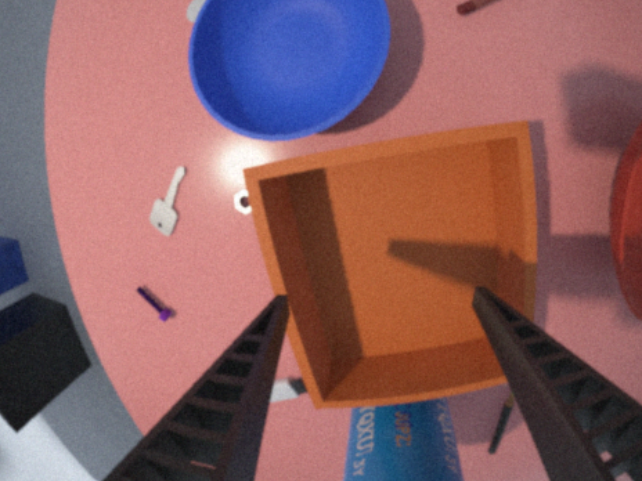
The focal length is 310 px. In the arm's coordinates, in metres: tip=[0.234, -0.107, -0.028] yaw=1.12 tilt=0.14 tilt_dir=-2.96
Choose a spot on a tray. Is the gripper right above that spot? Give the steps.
Tray: at (399, 259)
Spot straight below the gripper: (381, 244)
Error right in the picture ≈ 0.011 m
Error up in the picture ≈ -0.009 m
Picture right, in the arm's axes = (cos(yaw), sin(yaw)) = (cos(1.12), sin(1.12)) = (0.436, 0.900)
Picture up, in the arm's axes = (-sin(yaw), cos(yaw)) = (-0.900, 0.436)
Move = error right · picture right + error up · picture up = 0.011 · (0.436, 0.900) + (-0.009) · (-0.900, 0.436) = (0.013, 0.006) m
New position = tip + move = (0.234, -0.107) + (0.013, 0.006) = (0.247, -0.101) m
Distance to move = √(0.013² + 0.006²) = 0.014 m
Lined up (within 0.02 m)? 0.014 < 0.02, so yes
